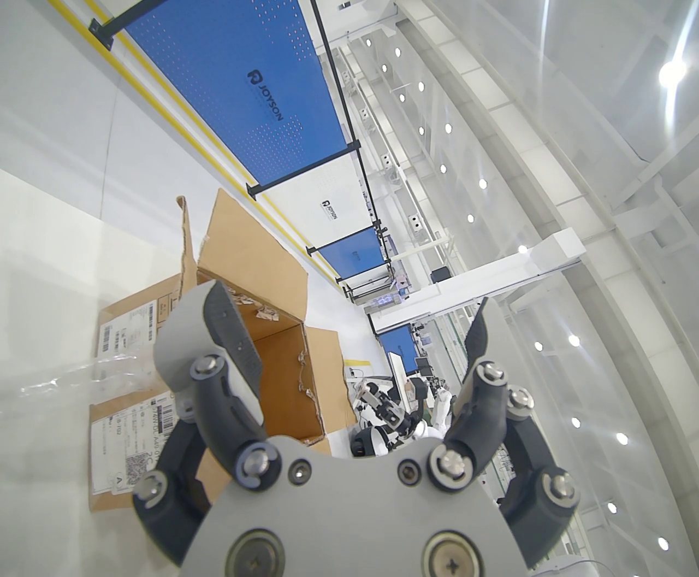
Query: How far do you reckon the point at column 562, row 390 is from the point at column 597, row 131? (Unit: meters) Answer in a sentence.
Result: It comes to 5.12 m.
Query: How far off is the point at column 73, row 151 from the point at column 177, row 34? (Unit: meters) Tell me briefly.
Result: About 1.01 m apart.
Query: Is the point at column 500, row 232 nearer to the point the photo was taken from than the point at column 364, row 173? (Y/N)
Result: N.
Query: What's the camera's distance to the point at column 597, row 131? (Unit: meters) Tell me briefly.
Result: Estimated at 3.96 m.
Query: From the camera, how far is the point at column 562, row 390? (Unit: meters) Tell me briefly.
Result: 5.50 m.
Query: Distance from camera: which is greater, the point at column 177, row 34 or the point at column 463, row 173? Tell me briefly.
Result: The point at column 463, row 173, by depth.
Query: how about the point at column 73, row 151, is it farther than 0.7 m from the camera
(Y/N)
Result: Y.
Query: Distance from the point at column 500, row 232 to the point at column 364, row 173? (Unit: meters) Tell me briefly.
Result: Somewhere around 4.58 m.
